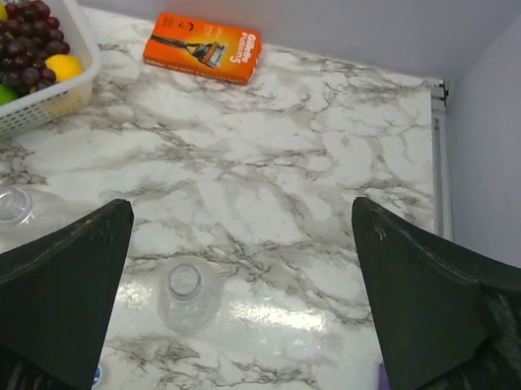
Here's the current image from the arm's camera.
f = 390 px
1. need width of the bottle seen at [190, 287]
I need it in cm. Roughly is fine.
~8 centimetres
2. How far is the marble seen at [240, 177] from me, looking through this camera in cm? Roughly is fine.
~57 centimetres
